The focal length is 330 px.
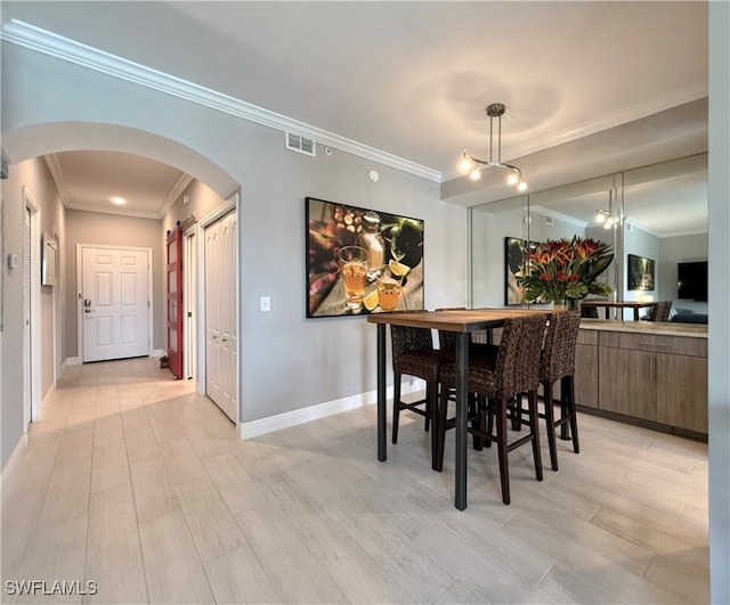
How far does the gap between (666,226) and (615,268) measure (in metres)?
0.58

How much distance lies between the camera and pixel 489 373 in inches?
74.2

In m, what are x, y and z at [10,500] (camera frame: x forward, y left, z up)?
(1.88, 2.00, -1.12)

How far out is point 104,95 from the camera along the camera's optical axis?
2117mm

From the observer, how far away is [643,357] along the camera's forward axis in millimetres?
2832

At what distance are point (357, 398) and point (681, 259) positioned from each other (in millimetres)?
3390

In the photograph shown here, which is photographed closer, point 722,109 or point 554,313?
point 722,109

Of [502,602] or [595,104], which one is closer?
[502,602]

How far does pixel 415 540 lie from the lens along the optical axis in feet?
5.24

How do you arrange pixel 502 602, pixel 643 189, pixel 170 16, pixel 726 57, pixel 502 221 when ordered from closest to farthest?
pixel 726 57 < pixel 502 602 < pixel 170 16 < pixel 643 189 < pixel 502 221

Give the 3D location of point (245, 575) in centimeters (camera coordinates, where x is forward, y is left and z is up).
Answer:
(141, 50, -116)

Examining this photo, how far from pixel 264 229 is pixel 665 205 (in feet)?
12.4

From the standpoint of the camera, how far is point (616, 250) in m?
3.38

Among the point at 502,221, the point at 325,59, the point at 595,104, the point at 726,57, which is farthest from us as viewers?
the point at 502,221

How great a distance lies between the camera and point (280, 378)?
2932 millimetres

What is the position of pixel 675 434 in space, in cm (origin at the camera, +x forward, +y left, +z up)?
(270, -251, -107)

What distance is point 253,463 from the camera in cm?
236

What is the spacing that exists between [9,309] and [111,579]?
2.02 m

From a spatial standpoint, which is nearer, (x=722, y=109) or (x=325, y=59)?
(x=722, y=109)

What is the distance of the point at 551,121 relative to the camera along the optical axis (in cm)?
291

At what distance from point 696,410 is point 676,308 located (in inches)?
44.1

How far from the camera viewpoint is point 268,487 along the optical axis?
6.76ft

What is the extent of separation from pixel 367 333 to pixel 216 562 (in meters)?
2.33
